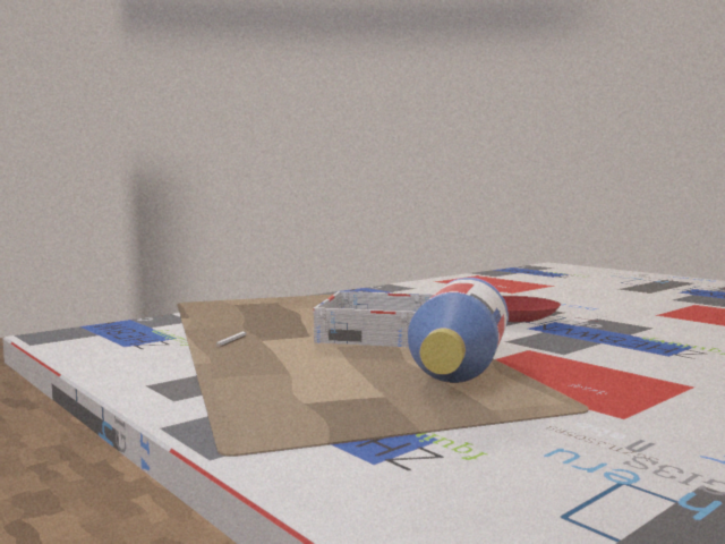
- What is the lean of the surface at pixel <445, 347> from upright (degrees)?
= 0
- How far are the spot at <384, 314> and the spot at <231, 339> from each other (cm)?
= 15
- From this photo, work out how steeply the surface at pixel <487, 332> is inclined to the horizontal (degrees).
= 76
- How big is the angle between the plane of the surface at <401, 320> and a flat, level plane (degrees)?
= 90
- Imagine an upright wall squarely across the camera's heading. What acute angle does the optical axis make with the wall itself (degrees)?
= 82
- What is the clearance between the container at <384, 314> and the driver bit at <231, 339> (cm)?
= 7
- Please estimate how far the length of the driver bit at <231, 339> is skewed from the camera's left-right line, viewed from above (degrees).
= 70
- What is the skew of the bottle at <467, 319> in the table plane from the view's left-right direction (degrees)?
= 73
